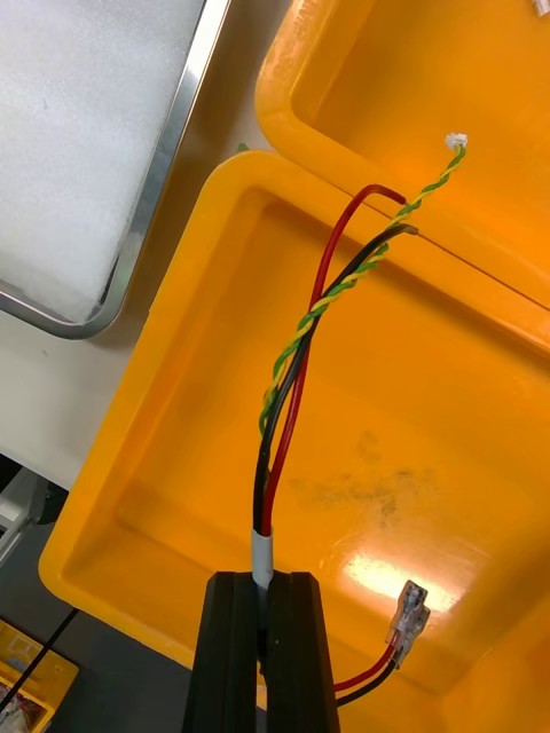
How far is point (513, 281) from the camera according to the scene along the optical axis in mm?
194

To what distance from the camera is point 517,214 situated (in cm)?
24.2

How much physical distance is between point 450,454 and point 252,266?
175mm

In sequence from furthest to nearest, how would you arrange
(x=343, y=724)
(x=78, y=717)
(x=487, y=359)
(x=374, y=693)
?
1. (x=78, y=717)
2. (x=374, y=693)
3. (x=343, y=724)
4. (x=487, y=359)

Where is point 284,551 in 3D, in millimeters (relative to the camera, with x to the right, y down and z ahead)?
(14, 138, 335)

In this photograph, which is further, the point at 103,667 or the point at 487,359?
the point at 103,667

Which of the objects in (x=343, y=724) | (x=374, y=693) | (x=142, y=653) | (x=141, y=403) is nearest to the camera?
(x=141, y=403)

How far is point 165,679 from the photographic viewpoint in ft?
4.86

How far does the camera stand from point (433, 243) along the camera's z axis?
195 millimetres

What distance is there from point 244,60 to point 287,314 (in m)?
0.14

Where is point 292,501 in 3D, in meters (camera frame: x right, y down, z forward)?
(0.019, 0.096, 0.320)

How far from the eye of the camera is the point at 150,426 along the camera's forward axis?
0.31 meters

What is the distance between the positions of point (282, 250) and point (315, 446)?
130mm

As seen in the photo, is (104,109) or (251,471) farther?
(251,471)

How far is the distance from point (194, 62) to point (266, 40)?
4.7 cm

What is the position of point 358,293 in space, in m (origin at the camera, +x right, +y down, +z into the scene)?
(0.055, -0.043, 0.269)

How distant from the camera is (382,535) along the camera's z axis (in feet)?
1.05

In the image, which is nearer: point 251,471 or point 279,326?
point 279,326

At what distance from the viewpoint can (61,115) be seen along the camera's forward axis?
25.7 centimetres

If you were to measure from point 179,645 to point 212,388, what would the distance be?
0.17m

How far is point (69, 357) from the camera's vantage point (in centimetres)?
31.4

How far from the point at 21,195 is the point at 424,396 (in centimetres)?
27.9

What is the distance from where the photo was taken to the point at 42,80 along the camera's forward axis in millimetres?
253
